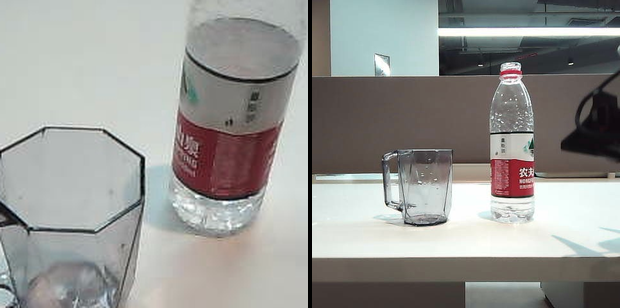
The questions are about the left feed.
How far do you reckon the mug located at (54,233) is from the surface at (208,35)?
(a) 6.8 centimetres
(b) 26.0 centimetres
(c) 13.3 centimetres
Answer: (c) 13.3 centimetres
Which is closer to where the photo was taken from, the mug located at (54,233) or the surface at (283,82)?
(a) the surface at (283,82)
(b) the mug located at (54,233)
Answer: (b) the mug located at (54,233)
How far away from the viewer does the surface at (208,35) sit?
(a) 16.4 centimetres
(b) 33.9 centimetres
Answer: (b) 33.9 centimetres
The surface at (276,257) — depth?
(a) 20.9 centimetres
(b) 10.6 centimetres
(c) 41.4 centimetres
Answer: (c) 41.4 centimetres
Any idea how far the surface at (276,257) is from the surface at (218,24)?
(a) 23.8 centimetres
(b) 16.3 centimetres
(c) 34.8 centimetres
(d) 50.9 centimetres
Answer: (b) 16.3 centimetres
What's the camera depth reading for the surface at (82,192)?
(a) 35.4 centimetres
(b) 49.8 centimetres
Answer: (a) 35.4 centimetres
is the surface at (39,13) closer than 140 centimetres to the camera
(a) No
(b) Yes
Answer: (b) Yes
What is the direct line distance between the surface at (82,192) and the surface at (31,183)?
(a) 6.0 centimetres
(b) 3.3 centimetres
Answer: (b) 3.3 centimetres
